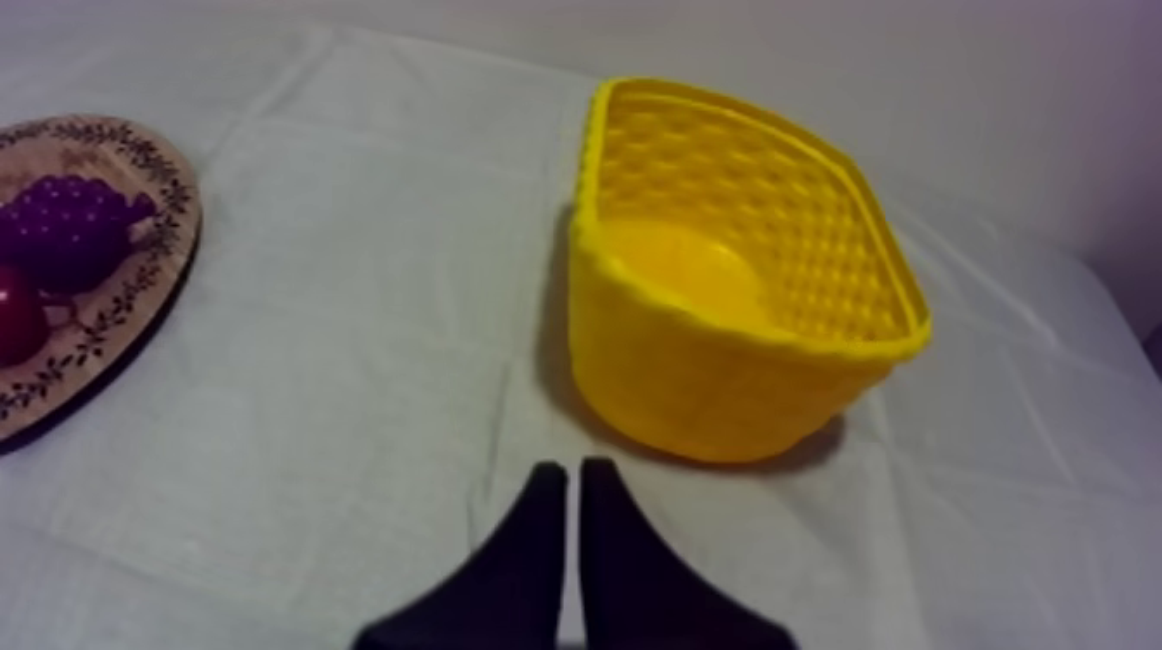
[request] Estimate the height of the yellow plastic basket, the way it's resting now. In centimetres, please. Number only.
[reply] 10.7
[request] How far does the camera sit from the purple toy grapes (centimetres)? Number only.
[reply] 26.4
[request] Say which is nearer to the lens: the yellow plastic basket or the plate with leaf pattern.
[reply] plate with leaf pattern
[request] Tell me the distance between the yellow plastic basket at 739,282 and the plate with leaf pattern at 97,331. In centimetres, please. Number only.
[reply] 39.1
